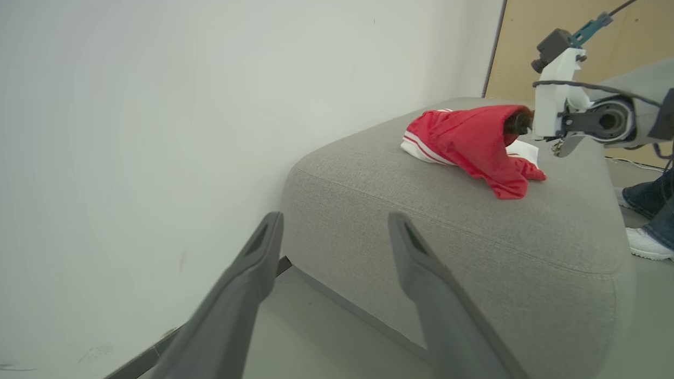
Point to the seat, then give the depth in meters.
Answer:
(481, 222), 0.325 meters

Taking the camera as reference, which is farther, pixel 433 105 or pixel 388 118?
pixel 433 105

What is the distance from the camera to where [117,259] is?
39.5 centimetres

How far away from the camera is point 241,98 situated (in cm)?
45.6

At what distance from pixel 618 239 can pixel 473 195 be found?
168mm

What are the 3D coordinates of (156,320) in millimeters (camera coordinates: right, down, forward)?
(-327, 237, 477)

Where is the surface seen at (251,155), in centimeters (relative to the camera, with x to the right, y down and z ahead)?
(-16.4, -6.4, 51.0)

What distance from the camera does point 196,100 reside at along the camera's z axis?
1.317ft

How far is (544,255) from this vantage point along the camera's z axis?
284 mm

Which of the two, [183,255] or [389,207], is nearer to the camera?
[389,207]

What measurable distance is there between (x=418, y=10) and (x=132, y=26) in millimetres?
721

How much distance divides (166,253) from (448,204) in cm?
45.7

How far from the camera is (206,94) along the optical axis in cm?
41.0

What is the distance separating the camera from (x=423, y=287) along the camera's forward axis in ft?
0.25

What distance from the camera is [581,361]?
274 millimetres

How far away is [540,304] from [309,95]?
20.16 inches

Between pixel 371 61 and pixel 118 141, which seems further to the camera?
pixel 371 61

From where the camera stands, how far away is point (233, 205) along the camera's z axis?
52.1 cm
